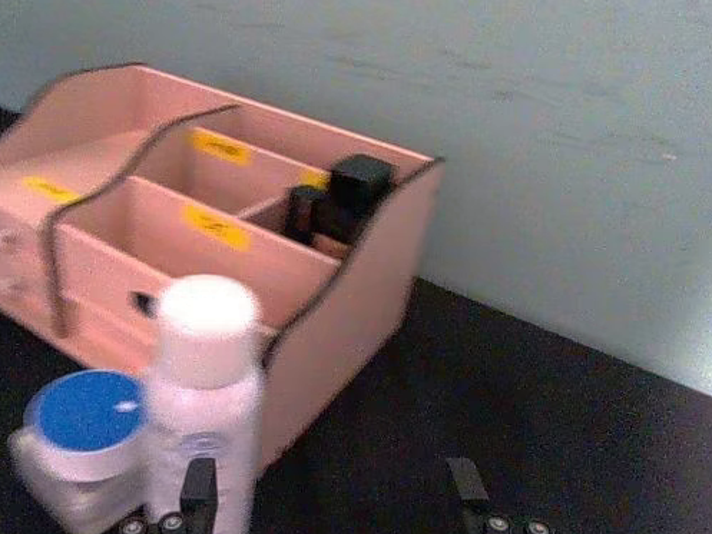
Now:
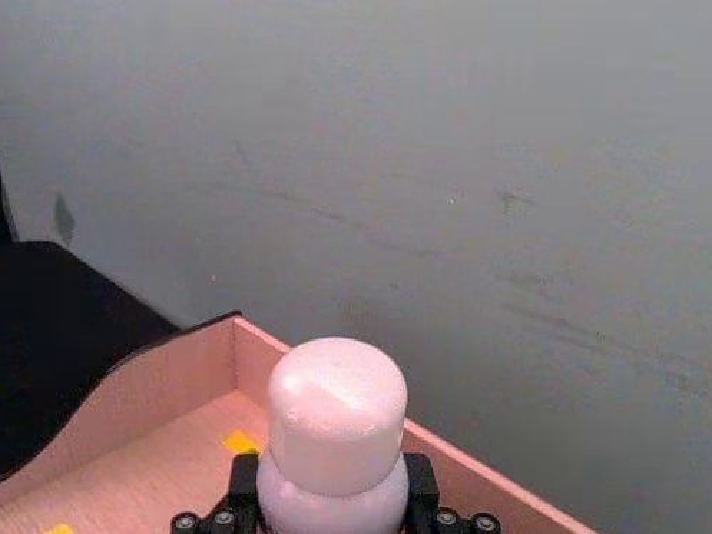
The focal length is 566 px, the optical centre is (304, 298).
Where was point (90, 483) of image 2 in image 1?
[45, 161]
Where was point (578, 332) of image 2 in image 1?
[371, 69]
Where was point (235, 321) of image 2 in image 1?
[137, 68]
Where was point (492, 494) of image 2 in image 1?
[317, 134]
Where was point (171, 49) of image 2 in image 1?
out of view
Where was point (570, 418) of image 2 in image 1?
[368, 133]
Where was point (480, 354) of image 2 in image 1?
[313, 99]
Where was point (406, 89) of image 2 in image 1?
out of view
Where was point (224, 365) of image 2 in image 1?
[132, 104]
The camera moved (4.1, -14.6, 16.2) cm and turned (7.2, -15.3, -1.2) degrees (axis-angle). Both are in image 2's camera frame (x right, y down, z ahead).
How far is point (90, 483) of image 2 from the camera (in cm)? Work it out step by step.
Same point in image 1: (45, 161)
Lens distortion: small
With the camera's turn undone = (45, 161) rotated by (-7.2, 15.3, 1.2) degrees = (217, 239)
Shift in y = 239 − 483 = -244 px
Pixels from centre = 239 − 298 = -59 px
Depth = (focal length × move down − pixels from centre × move ahead) / shift = (566 × (-14.6) − (-59) × 16.2) / (-244) = (-8263.6 − (-955.8)) / (-244) = -7307.8 / (-244) = 29.9 cm
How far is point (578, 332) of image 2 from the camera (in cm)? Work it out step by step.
Same point in image 1: (371, 69)
Lens distortion: small
With the camera's turn undone = (371, 69) rotated by (-7.2, 15.3, 1.2) degrees = (531, 139)
Shift in y = 139 − 332 = -193 px
Pixels from centre = 139 − 298 = -159 px
Depth = (focal length × move down − pixels from centre × move ahead) / shift = (566 × (-14.6) − (-159) × 16.2) / (-193) = (-8263.6 − (-2575.8)) / (-193) = -5687.8 / (-193) = 29.5 cm
